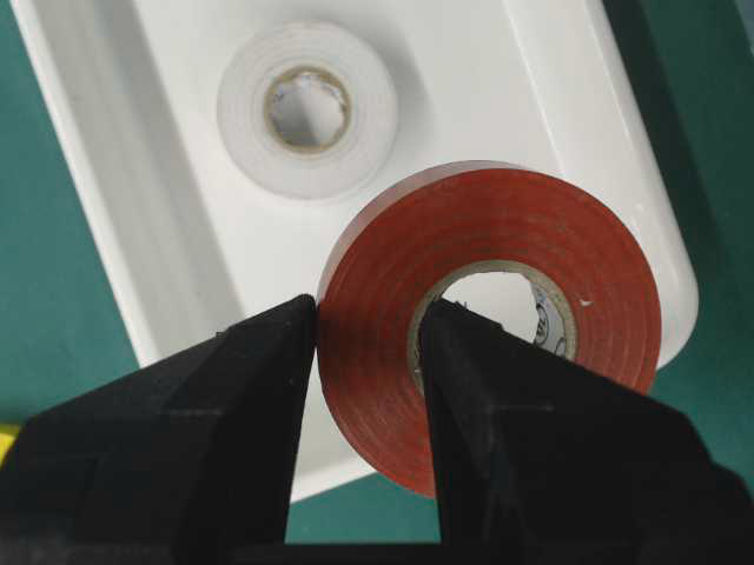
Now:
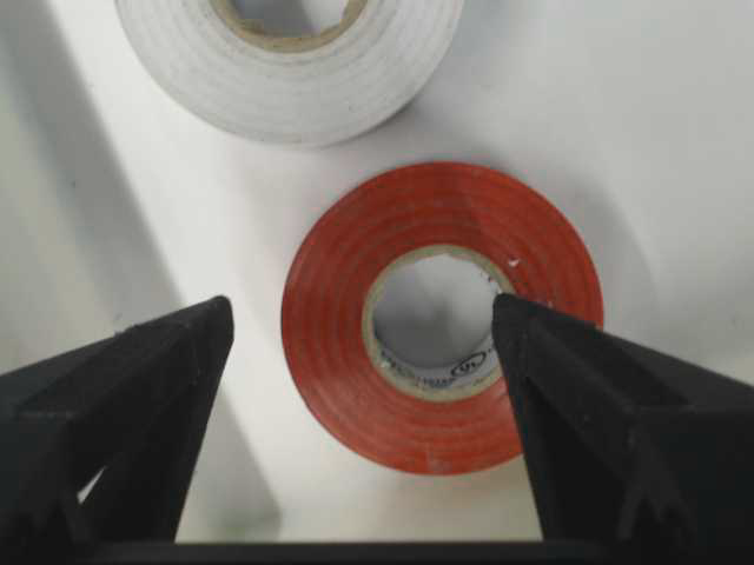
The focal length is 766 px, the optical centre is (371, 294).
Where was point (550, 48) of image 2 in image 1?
[443, 159]
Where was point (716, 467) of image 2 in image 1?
on the gripper
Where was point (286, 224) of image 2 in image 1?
[296, 246]
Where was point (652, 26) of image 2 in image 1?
[497, 150]
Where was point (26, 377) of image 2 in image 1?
on the gripper
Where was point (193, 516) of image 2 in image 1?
hidden
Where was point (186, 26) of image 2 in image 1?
[254, 138]
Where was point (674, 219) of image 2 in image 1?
hidden
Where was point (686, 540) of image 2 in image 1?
on the gripper
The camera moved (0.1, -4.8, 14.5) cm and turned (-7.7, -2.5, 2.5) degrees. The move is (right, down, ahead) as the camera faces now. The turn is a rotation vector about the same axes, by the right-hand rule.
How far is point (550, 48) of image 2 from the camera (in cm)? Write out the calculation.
Same point in image 1: (443, 159)
Lens distortion: small
Corrected for the turn = (443, 159) rotated by (7.7, 2.5, -2.5) degrees = (471, 45)
Disparity in x = 471 - 550 = -79 px
Pixels from centre = 471 - 371 = 100 px
Depth = (focal length * move right - pixels from centre * move ahead) / disparity = (766 * 0.1 - 100 * 14.5) / (-79) = (76.6 - 1450) / (-79) = -1373.4 / (-79) = 17.4 cm
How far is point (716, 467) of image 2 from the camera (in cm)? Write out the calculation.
Same point in image 1: it moves with the camera, so can't triangulate
Estimated depth ~ 7.9 cm
